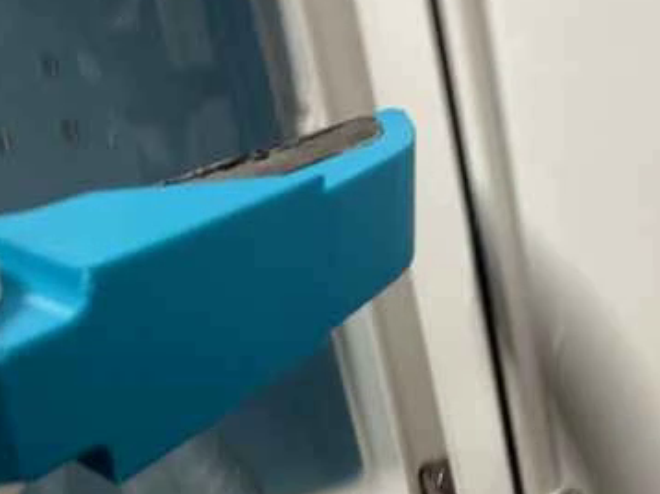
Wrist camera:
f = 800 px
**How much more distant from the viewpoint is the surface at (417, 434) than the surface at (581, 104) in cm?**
about 8.5 centimetres

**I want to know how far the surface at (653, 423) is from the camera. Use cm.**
about 18.0 centimetres

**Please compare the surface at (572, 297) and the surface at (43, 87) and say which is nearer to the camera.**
the surface at (572, 297)

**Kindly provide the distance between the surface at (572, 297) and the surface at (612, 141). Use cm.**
about 4.2 centimetres

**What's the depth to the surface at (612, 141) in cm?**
about 16.4 centimetres

